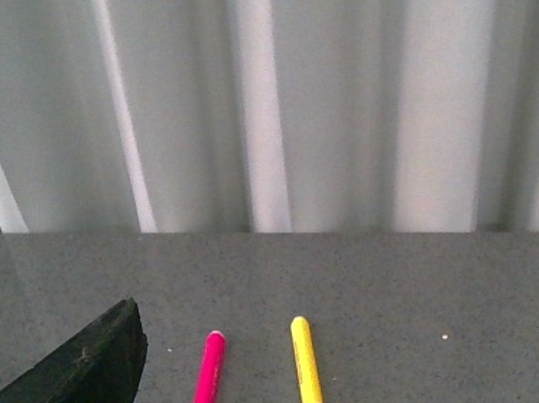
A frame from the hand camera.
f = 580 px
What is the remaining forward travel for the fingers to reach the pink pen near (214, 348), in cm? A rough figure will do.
Only counting the approach direction, the pink pen near (214, 348) is forward of the fingertip plane by 27 cm.

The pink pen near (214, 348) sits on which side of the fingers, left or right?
With the gripper as reference, the pink pen near (214, 348) sits to the left.

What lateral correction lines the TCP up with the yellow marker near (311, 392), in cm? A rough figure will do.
Taken left-right from the claw, the yellow marker near (311, 392) is located 2 cm left.

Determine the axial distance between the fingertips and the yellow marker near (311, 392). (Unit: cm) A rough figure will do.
The remaining forward travel before the fingers are even with the yellow marker near (311, 392) is 23 cm.

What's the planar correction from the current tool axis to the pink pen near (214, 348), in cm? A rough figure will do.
Aligning the claw with the pink pen near (214, 348) in the tool frame takes 10 cm left and 29 cm down.

